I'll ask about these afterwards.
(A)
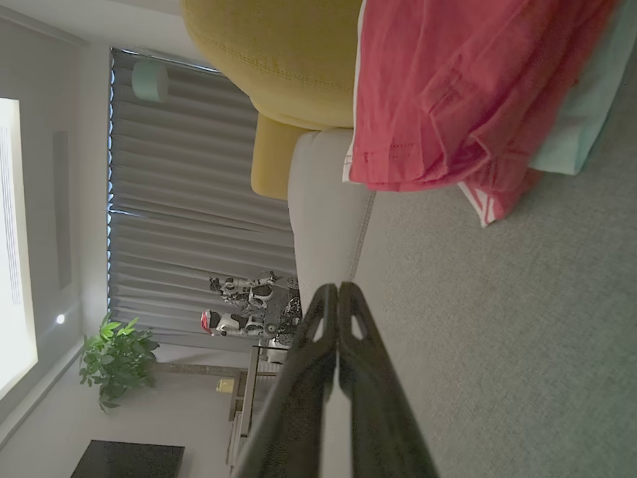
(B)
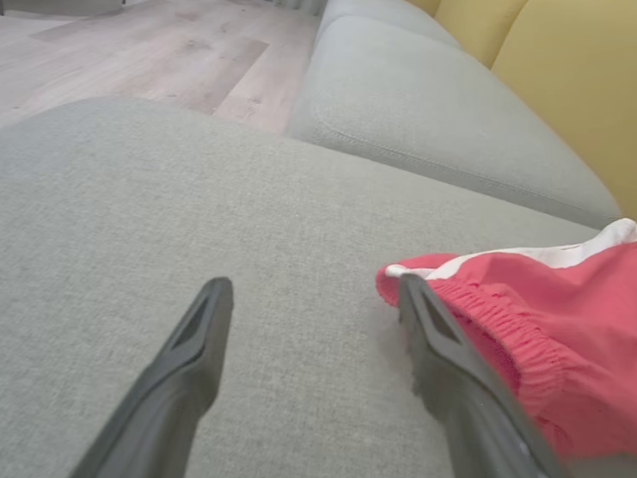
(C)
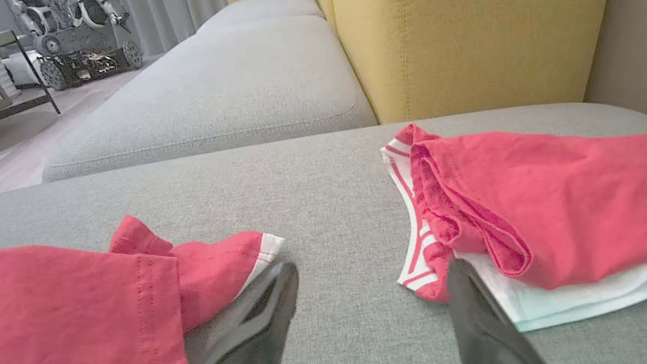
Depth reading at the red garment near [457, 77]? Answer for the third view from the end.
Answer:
14 centimeters
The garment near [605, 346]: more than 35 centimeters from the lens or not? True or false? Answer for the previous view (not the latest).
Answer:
false
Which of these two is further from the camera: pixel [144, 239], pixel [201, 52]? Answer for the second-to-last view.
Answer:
pixel [201, 52]
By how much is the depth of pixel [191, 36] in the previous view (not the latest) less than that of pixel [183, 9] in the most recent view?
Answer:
156 centimeters
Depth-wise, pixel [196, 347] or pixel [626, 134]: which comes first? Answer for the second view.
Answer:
pixel [196, 347]
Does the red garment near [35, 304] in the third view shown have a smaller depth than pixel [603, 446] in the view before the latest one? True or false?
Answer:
true
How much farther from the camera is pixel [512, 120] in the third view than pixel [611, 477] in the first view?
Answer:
29 centimeters
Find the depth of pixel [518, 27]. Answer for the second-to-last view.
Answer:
139 centimeters
